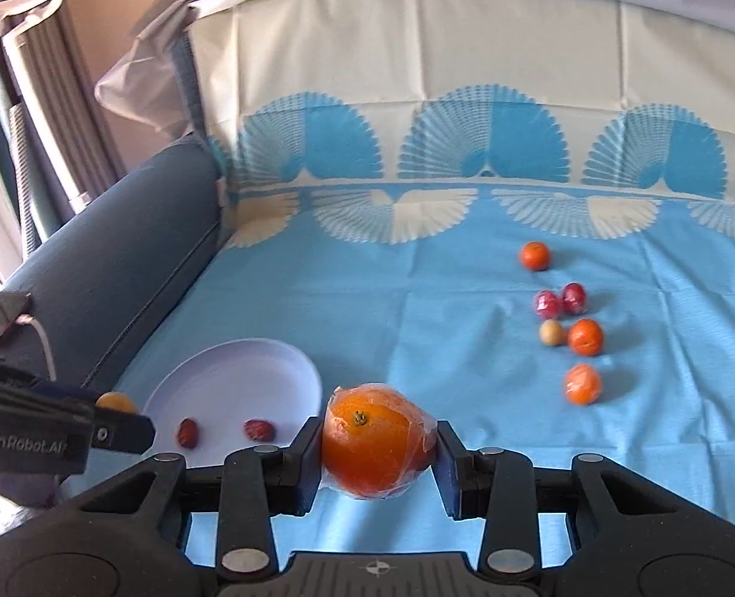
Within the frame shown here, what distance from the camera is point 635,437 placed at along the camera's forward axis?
329 millimetres

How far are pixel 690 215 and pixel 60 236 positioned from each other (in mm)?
928

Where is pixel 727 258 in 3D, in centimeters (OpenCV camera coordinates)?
(49.2, -6.4, 47.1)

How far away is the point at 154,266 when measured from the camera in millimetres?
595

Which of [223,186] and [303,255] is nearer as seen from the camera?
[303,255]

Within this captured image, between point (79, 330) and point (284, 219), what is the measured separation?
40.2 centimetres

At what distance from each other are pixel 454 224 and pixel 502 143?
0.16 metres

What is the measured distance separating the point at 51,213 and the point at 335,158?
0.68m

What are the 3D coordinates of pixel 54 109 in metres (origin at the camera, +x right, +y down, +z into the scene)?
(-0.740, -0.459, 0.806)

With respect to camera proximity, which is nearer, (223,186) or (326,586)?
(326,586)

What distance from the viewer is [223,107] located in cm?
72.3

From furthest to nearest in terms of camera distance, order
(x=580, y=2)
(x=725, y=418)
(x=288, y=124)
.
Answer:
1. (x=288, y=124)
2. (x=580, y=2)
3. (x=725, y=418)

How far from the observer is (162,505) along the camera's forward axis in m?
0.07

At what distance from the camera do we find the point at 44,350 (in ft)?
1.32

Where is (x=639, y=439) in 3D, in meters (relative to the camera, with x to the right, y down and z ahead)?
(0.236, 0.119, 0.326)

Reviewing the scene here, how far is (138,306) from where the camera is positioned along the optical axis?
560 mm

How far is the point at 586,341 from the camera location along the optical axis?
40.4 centimetres

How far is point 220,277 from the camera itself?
64.8cm

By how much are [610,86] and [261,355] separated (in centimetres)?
63.2

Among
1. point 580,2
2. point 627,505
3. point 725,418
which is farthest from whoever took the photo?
point 580,2

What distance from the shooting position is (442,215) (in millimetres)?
668

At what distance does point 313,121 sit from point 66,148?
2.155 ft

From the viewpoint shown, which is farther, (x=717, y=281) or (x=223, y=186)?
(x=223, y=186)
